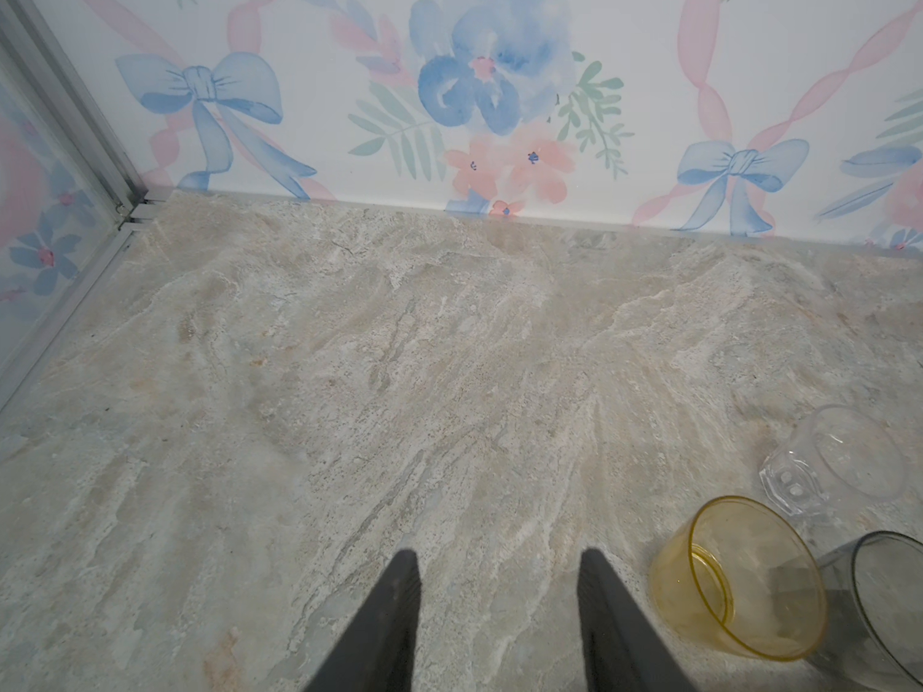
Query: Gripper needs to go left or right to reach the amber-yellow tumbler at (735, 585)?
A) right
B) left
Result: A) right
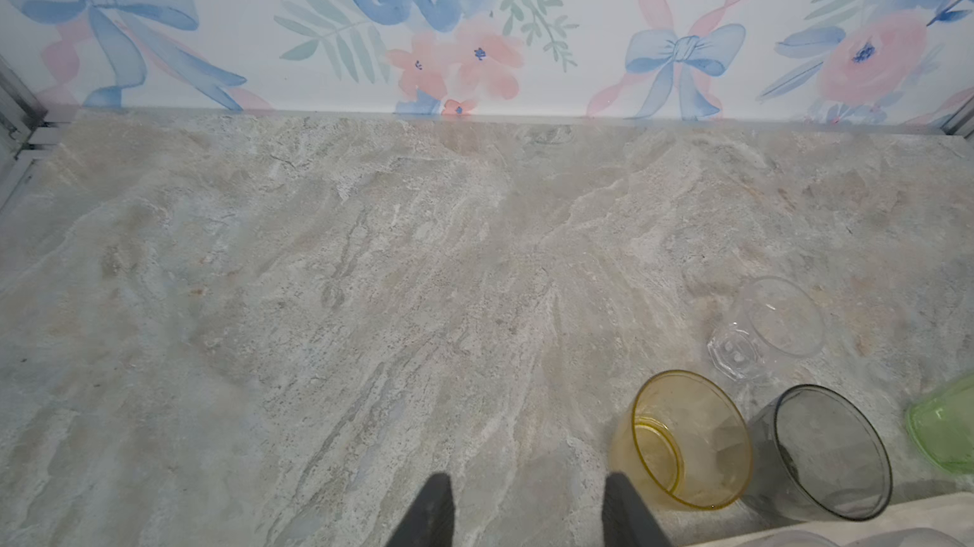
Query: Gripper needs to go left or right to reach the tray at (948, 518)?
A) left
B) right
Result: B) right
